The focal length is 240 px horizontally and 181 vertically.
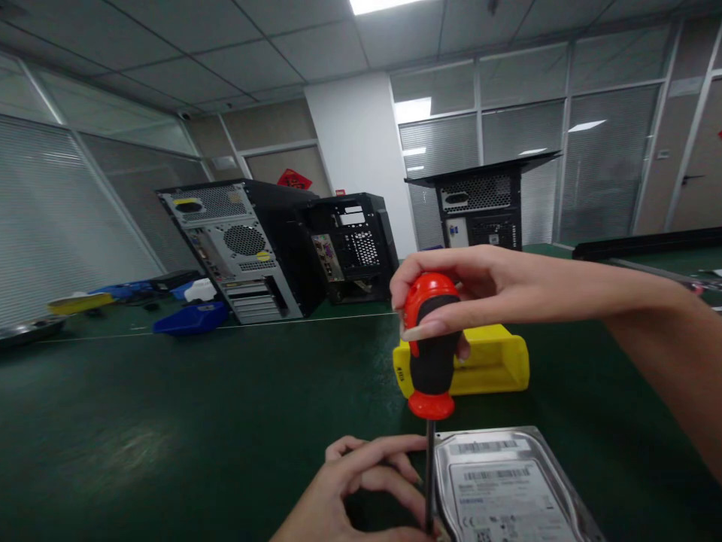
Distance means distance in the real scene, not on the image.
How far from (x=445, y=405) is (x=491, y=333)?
0.583 ft

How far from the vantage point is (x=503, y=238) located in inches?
18.24

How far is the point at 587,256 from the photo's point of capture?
0.653 m

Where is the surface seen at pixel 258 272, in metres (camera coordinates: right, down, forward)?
(-0.228, 0.003, 0.590)

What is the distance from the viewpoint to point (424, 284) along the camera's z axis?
129 mm

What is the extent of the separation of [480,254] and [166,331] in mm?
775

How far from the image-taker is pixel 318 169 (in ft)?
10.092

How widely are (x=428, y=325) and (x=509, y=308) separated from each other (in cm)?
3.9

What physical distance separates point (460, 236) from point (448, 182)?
156 mm

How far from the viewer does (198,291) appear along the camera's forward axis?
3.302ft

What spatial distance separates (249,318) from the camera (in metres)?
0.661

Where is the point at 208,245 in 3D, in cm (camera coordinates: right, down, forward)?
(-32.9, -7.5, 58.7)

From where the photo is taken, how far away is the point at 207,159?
12.361ft

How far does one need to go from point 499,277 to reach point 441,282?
31 millimetres

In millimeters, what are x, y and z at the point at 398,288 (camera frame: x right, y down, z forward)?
(22, 14, 134)

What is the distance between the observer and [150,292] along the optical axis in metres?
1.340

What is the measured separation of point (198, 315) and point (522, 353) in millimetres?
734

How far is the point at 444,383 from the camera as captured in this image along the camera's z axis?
0.420ft

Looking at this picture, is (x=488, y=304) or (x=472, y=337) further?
(x=472, y=337)
